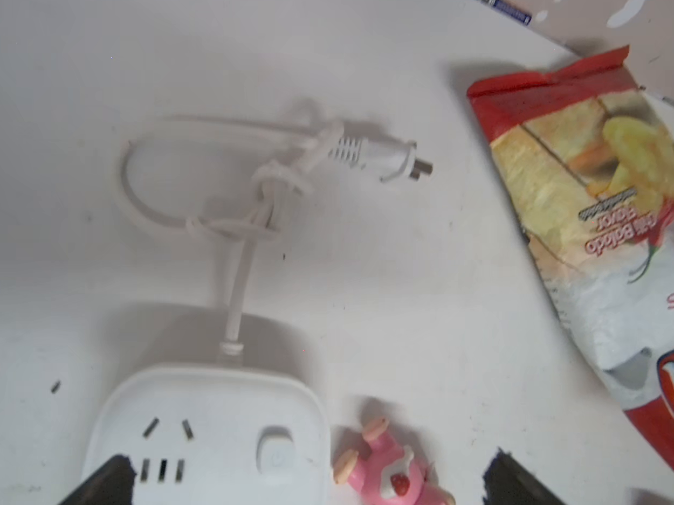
If the pink pig toy at (397,498) were nudged slightly to the left from the camera's view, would the pink pig toy at (397,498) and the white square socket block at (206,470) end up closer together or further apart? closer together
Which side of the pink pig toy at (397,498), left or right in the camera view, faces away from the white square socket block at (206,470)? right
